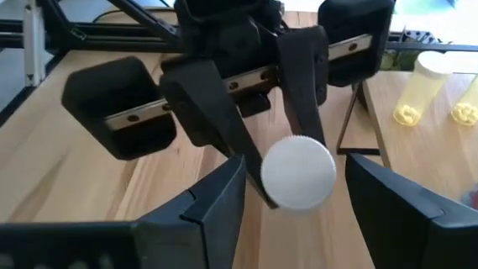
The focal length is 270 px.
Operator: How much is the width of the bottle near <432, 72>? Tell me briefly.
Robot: I'd say 2 centimeters.
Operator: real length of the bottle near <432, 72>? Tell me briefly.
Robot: Around 6 centimeters, longest side.
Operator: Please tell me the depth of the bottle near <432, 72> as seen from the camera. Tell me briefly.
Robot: About 19 centimeters.
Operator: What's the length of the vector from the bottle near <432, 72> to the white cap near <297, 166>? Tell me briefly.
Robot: About 15 centimeters, straight-line.
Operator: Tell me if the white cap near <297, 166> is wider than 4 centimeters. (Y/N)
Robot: N.
